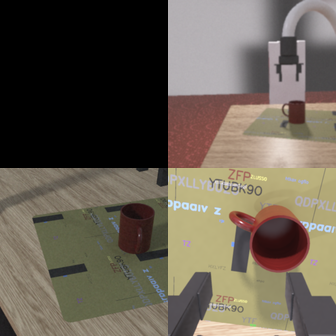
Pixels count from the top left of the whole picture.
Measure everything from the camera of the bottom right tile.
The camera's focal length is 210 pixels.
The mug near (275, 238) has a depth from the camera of 34.3 cm.
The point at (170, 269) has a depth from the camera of 37.5 cm.
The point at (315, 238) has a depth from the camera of 34.5 cm.
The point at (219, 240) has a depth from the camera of 35.3 cm.
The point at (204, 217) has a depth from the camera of 34.0 cm.
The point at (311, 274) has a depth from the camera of 36.8 cm.
